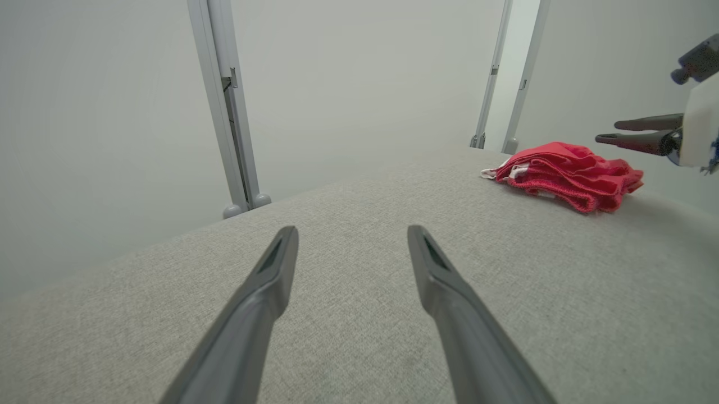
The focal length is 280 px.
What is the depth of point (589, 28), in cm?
78.7
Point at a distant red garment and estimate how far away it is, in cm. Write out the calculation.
Position in the image: (567, 173)
Edge pixels: (555, 197), (573, 145)
Apparent size = √((573 − 555)² + (197 − 145)²) = 55 px
True size ≈ 6.5 cm
Depth = focal length × true size / apparent size = 280 × 6.5 / 55 = 33.1 cm
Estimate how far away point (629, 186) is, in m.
0.335
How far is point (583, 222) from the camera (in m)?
0.291
